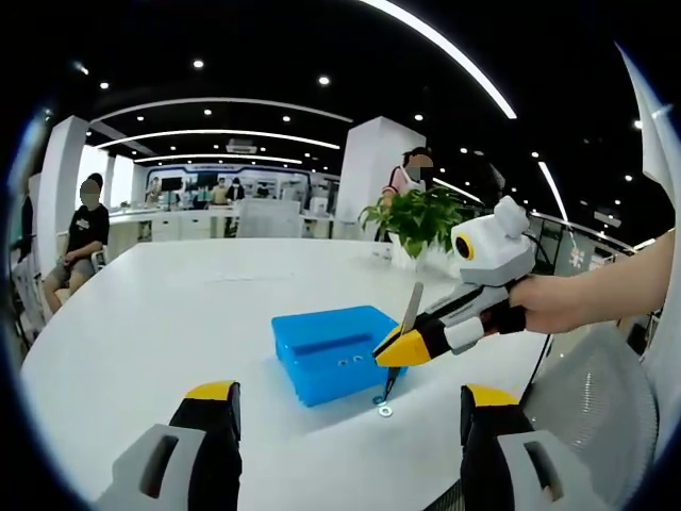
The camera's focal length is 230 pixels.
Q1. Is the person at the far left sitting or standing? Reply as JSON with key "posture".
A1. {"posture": "sitting"}

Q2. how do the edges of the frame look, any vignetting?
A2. Yes, the corners go black with a curved fisheye border around the view.

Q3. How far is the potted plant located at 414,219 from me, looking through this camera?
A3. about 0.725 m

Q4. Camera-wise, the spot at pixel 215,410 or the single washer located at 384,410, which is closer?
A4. the spot at pixel 215,410

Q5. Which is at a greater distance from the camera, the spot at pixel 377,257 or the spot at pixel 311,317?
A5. the spot at pixel 377,257

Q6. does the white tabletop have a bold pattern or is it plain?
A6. The tabletop is plain white with no bold pattern.

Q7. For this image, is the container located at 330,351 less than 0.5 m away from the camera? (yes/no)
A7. yes

